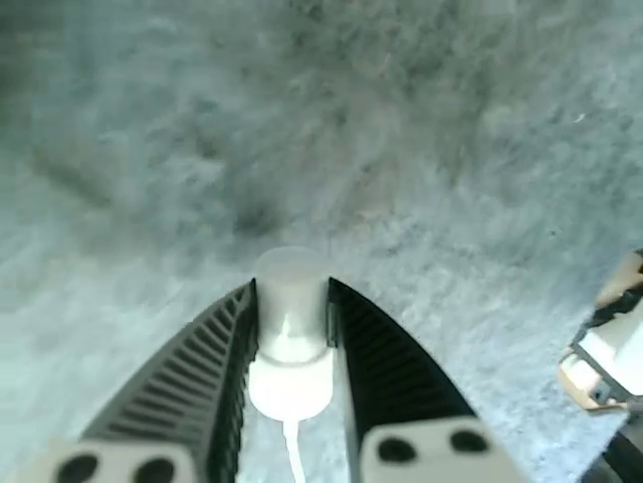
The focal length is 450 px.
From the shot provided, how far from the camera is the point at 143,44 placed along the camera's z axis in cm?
10.0

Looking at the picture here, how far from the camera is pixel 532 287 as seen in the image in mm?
189

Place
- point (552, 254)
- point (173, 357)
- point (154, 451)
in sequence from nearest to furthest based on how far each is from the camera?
point (154, 451) < point (173, 357) < point (552, 254)

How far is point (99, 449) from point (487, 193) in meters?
0.134

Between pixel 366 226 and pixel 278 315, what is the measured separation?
4.3 cm

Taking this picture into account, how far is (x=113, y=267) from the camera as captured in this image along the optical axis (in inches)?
4.99

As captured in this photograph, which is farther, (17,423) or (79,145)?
(17,423)

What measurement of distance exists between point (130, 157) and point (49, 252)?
34 millimetres

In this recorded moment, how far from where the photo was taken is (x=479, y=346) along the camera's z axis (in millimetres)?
197

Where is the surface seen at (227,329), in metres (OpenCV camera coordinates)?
(-0.022, 0.021, 0.111)

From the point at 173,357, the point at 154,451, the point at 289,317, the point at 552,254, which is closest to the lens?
the point at 154,451

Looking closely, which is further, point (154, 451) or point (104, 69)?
point (104, 69)

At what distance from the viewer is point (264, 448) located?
187 mm

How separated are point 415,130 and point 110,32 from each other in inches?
3.26

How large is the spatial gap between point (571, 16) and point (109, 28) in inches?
4.91

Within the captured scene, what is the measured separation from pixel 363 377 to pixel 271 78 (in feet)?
0.244

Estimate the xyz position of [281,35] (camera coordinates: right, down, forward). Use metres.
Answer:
(-0.009, -0.050, 0.109)

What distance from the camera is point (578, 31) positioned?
13.5 cm

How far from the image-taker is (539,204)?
0.167 meters

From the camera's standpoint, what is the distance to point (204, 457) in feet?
0.249

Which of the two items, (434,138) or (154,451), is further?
(434,138)

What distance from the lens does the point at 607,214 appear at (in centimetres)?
18.1

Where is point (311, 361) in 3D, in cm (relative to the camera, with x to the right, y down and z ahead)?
(-0.2, 3.4, 13.1)
